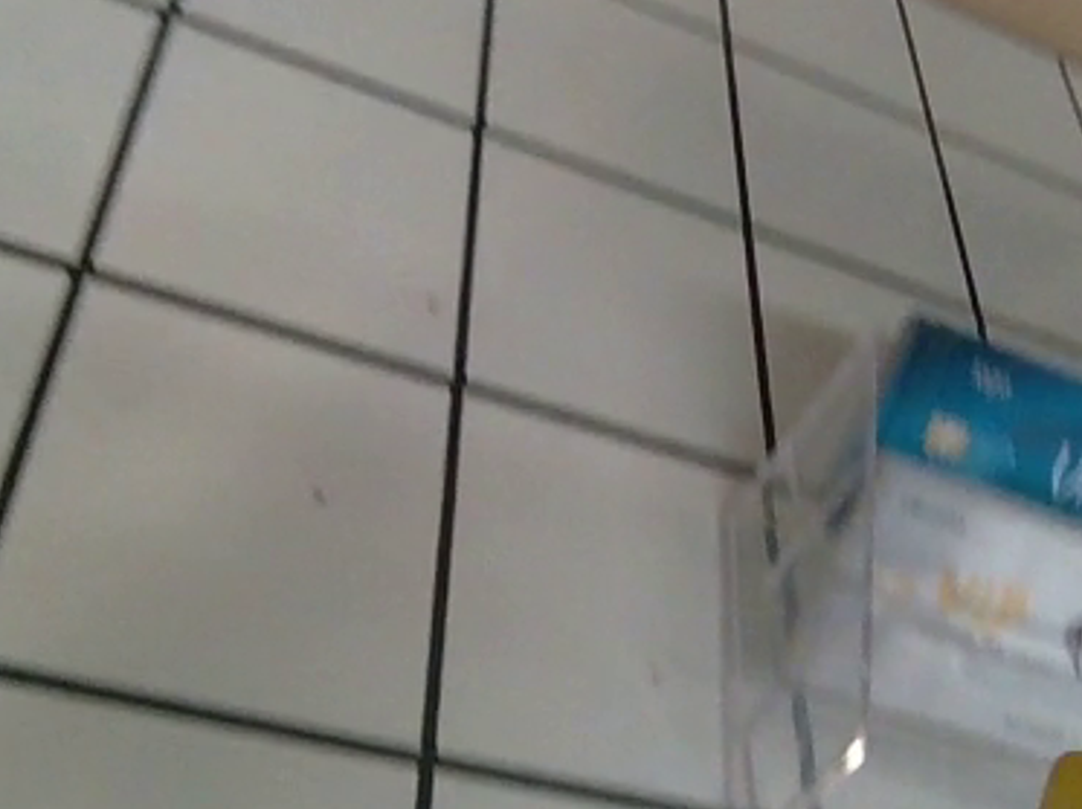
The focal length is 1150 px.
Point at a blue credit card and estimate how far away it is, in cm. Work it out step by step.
Pixel: (993, 416)
Edges: (1020, 496), (1065, 373)
Span in the image = √((1065 − 1020)² + (496 − 373)²) = 131 px
Real span ≈ 3.2 cm
Depth = focal length × real span ÷ span in the image = 1150 × 3.2 ÷ 131 = 28.1 cm
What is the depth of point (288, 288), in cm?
29.9
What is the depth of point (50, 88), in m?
0.302
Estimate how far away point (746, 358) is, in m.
0.355
